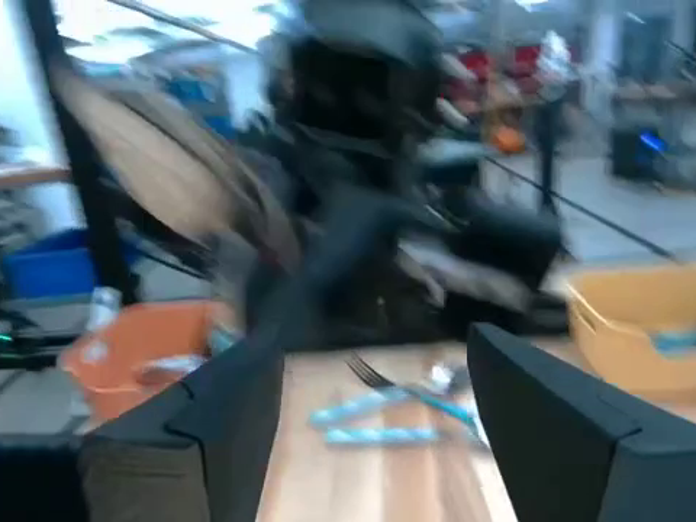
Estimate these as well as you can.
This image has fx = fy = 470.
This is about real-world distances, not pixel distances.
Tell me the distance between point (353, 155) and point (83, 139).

approximately 44.1 cm

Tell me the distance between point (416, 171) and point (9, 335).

approximately 69.3 cm

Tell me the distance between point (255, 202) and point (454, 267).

approximately 8.3 cm

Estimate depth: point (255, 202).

approximately 18.0 cm

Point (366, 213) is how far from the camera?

approximately 17.1 cm

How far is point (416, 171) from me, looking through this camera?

approximately 20.9 cm

